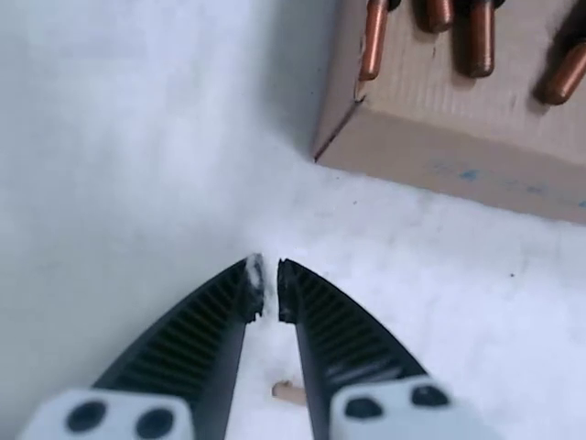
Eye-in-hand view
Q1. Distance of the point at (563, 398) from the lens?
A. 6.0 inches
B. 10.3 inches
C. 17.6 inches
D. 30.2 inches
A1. A

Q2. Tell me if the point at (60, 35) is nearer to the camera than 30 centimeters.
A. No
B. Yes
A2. B

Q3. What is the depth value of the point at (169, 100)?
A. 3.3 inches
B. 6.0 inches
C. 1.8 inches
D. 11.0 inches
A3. B

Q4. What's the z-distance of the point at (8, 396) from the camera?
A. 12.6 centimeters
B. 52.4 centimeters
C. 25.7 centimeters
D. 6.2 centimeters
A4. A

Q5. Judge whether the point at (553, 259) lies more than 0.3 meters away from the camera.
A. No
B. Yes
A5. A

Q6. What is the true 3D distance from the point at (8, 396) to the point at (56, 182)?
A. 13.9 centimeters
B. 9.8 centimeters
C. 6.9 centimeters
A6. C

